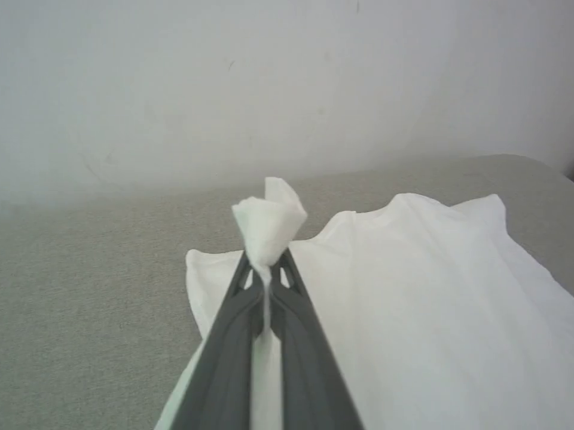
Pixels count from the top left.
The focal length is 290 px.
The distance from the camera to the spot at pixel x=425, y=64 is 49.0 cm.
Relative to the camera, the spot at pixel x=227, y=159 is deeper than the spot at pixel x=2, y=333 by 28.3 cm.
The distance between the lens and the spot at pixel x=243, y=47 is 39.1 cm.
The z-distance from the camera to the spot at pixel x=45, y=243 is 31.0 cm.
